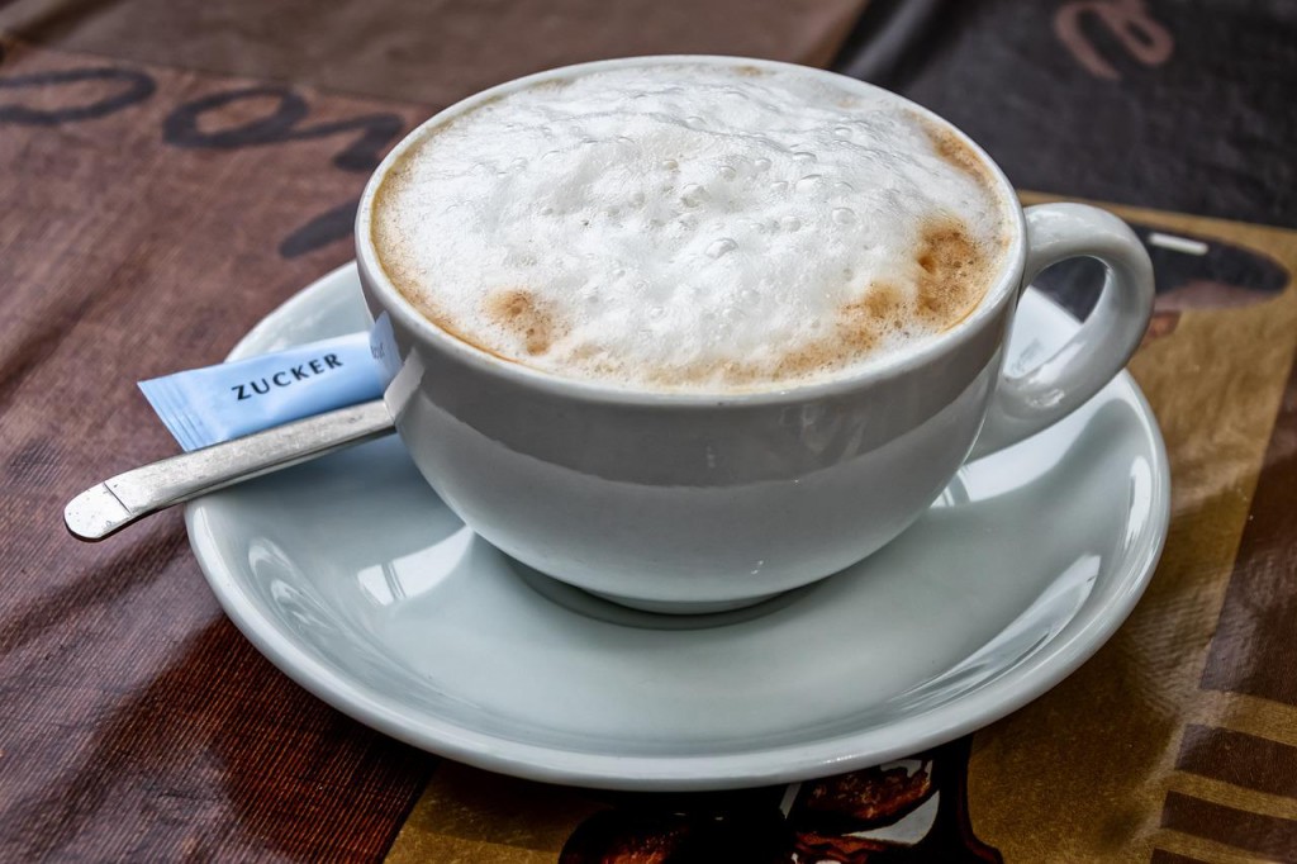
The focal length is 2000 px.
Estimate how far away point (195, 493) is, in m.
0.321
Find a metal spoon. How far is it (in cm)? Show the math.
Position in the image: (219, 468)
Edge pixels: (63, 520), (388, 413)
Span in pixels = √((388 - 63)² + (520 - 413)²) = 342 px
Physical span ≈ 5.5 cm
Distance from the camera = focal length · physical span / span in pixels = 2000 · 5.5 / 342 = 32.2 cm
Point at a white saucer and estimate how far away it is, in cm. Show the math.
Position in the image: (687, 679)
Edge pixels: (234, 616), (1138, 593)
Span in pixels = √((1138 - 234)² + (616 - 593)²) = 904 px
Physical span ≈ 14.3 cm
Distance from the camera = focal length · physical span / span in pixels = 2000 · 14.3 / 904 = 31.6 cm
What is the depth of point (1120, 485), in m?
0.335
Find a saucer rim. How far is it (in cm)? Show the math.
Position in the image: (692, 767)
Edge pixels: (224, 611), (1088, 658)
Span in pixels = √((1088 - 224)² + (658 - 611)²) = 865 px
Physical span ≈ 12.2 cm
Distance from the camera = focal length · physical span / span in pixels = 2000 · 12.2 / 865 = 28.2 cm
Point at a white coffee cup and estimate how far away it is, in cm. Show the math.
Position in the image: (751, 446)
Edge pixels: (427, 473), (1134, 349)
Span in pixels = √((1134 - 427)² + (473 - 349)²) = 718 px
Physical span ≈ 10.6 cm
Distance from the camera = focal length · physical span / span in pixels = 2000 · 10.6 / 718 = 29.5 cm
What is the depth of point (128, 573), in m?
0.338
